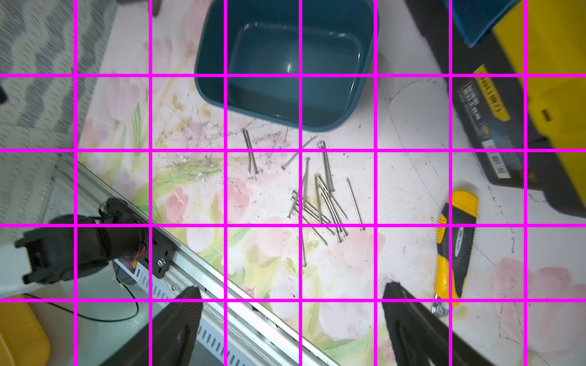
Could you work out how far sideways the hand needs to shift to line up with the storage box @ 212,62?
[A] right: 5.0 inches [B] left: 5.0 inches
[B]
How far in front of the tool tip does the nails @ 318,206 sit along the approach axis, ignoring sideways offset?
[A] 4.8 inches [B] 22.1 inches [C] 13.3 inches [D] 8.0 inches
[D]
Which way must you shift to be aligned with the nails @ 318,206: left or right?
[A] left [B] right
[B]
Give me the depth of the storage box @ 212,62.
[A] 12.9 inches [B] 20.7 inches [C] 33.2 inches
[A]
